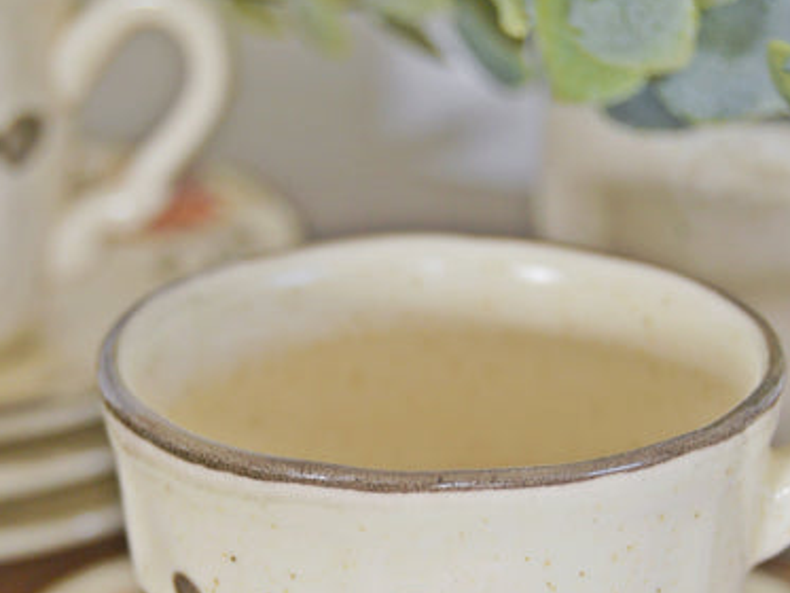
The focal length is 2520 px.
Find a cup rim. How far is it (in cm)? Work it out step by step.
Position in the image: (422, 481)
Edge pixels: (104, 392), (784, 373)
Size in pixels = sqrt((784 - 104)**2 + (392 - 373)**2) = 680 px
Physical size ~ 8.0 cm
Depth = focal length * physical size / size in pixels = 2520 * 8.0 / 680 = 29.6 cm
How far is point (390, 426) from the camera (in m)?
0.37
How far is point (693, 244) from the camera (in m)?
0.38
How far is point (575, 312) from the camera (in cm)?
34.9
